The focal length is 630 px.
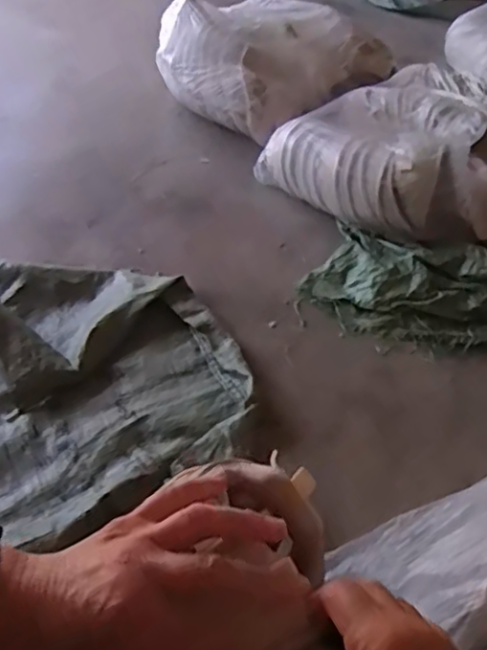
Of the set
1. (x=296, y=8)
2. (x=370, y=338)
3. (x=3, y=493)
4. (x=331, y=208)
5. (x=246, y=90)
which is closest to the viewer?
(x=3, y=493)

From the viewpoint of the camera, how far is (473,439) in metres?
0.942

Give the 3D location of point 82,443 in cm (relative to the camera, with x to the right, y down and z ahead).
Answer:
(-22.9, 16.9, 94.2)

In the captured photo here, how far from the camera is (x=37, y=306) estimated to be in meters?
1.095

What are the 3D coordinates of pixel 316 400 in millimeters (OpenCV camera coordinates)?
(112, 114, 956)

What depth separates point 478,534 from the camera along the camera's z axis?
0.669 metres

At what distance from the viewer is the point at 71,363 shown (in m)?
0.998

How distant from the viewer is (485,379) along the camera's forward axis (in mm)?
1004

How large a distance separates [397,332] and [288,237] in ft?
0.964

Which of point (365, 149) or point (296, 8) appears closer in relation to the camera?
point (365, 149)

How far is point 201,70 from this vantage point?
1.384m

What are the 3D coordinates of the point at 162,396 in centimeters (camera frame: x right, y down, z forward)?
(-12.3, 10.9, 98.9)

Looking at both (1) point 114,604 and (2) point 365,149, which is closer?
(1) point 114,604

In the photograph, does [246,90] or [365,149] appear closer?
[365,149]

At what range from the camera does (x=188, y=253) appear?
1.198 m

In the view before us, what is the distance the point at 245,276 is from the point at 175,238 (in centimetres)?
17.4

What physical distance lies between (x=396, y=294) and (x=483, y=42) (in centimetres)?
88.9

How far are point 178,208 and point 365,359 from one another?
0.514 m

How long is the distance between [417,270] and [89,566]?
0.892 m

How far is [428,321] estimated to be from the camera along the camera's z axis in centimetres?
108.3

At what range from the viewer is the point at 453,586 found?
63.8 cm

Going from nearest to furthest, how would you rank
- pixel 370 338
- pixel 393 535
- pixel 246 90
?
pixel 393 535 → pixel 370 338 → pixel 246 90

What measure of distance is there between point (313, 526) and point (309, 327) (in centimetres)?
67.3
